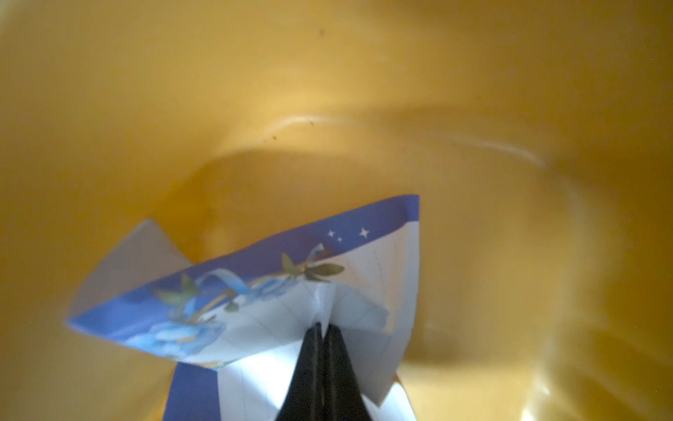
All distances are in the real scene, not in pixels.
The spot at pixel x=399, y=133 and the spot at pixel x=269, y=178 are 4.5 cm apart.
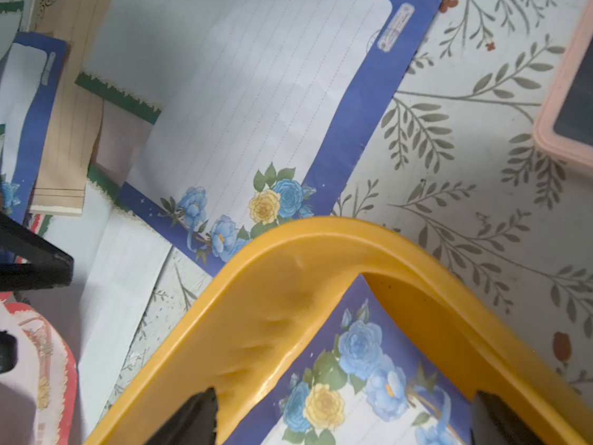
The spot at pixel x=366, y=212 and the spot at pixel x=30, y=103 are 28.3 cm apart.
